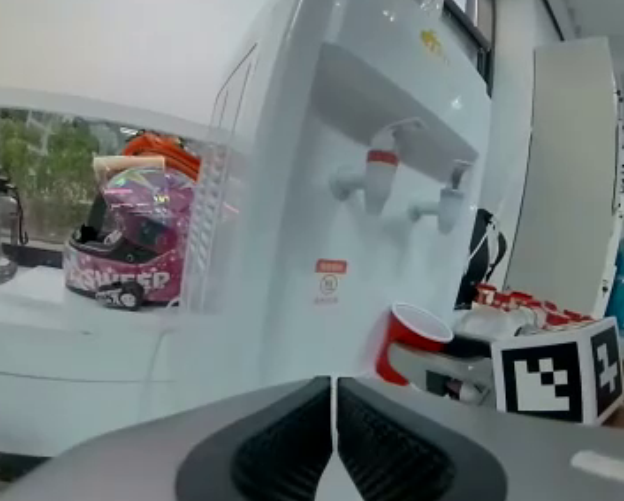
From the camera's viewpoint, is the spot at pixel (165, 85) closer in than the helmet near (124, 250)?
no
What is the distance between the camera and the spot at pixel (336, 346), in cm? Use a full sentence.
The spot at pixel (336, 346) is at a depth of 25.6 cm.
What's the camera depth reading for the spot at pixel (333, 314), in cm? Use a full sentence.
The spot at pixel (333, 314) has a depth from the camera of 25.0 cm.
